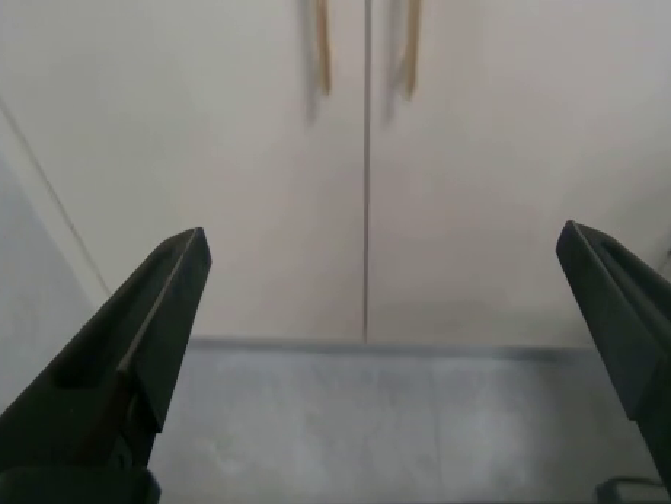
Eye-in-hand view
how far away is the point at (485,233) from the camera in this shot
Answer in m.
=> About 0.618 m from the camera.
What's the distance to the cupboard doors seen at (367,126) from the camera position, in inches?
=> The cupboard doors seen at (367,126) sits about 20.7 in away.
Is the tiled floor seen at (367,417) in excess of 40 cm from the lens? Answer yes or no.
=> yes
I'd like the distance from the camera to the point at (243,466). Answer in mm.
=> Close to 762 mm.
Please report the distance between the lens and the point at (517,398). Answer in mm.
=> The point at (517,398) sits about 825 mm away.
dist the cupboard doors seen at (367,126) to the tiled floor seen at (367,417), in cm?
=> That's roughly 51.7 cm.
